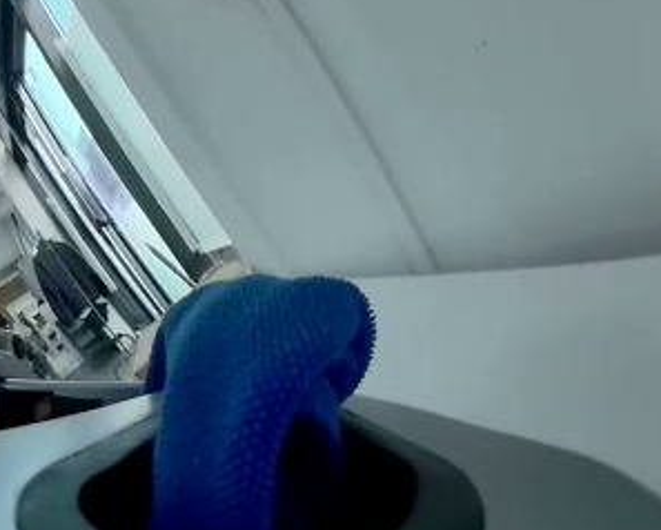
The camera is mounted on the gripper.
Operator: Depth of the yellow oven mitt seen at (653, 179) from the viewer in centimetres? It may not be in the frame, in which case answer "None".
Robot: None
